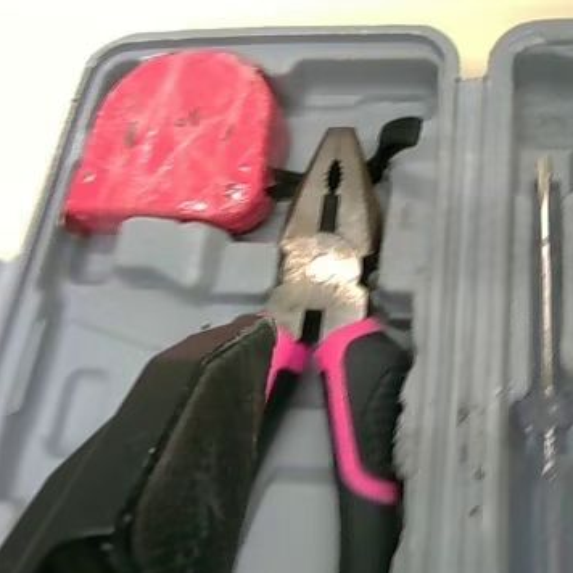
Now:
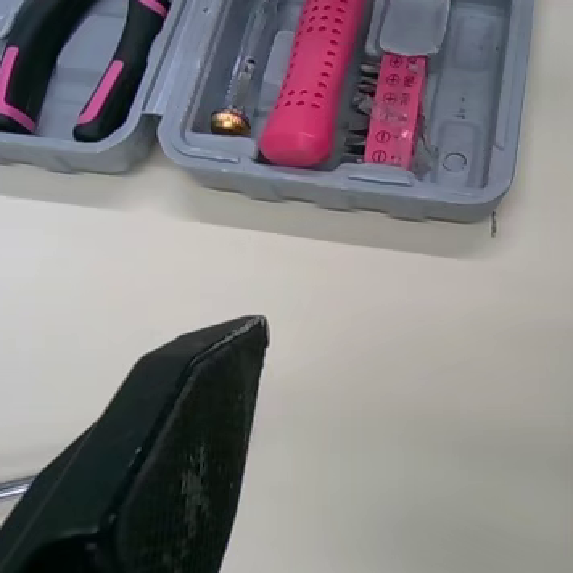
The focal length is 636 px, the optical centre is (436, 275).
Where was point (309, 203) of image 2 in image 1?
out of view
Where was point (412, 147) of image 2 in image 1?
out of view
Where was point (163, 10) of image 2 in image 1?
[393, 497]
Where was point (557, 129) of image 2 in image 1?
out of view
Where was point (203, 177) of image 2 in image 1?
out of view
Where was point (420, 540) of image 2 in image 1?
out of view
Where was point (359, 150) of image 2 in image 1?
out of view
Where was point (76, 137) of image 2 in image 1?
out of view
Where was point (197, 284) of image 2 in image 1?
out of view
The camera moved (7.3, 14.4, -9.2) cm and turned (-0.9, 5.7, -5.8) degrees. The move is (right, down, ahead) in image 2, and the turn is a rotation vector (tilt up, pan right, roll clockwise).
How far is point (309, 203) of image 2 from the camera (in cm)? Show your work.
Match in image 1: out of view, so can't triangulate
Depth by eye: about 22.2 cm
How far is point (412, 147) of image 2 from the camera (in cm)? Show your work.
Match in image 1: out of view, so can't triangulate
Depth by eye: about 21.5 cm
